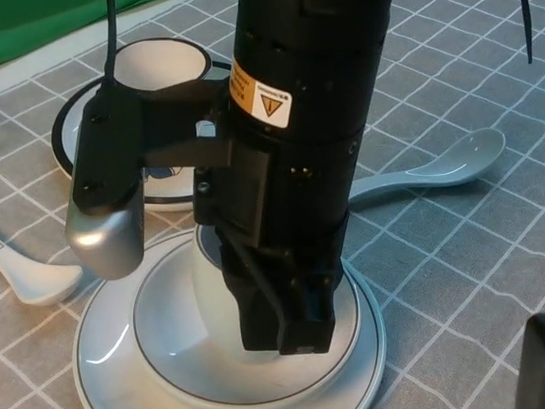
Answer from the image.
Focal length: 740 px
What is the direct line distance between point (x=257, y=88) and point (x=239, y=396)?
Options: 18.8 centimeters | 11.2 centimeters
18.8 centimeters
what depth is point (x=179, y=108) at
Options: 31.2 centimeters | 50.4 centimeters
31.2 centimeters
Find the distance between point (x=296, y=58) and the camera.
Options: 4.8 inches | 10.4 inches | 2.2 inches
10.4 inches
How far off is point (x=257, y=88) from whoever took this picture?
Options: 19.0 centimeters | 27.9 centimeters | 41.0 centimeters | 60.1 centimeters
27.9 centimeters
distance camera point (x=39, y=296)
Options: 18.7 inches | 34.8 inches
18.7 inches
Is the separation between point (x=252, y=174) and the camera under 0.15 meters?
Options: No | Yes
No
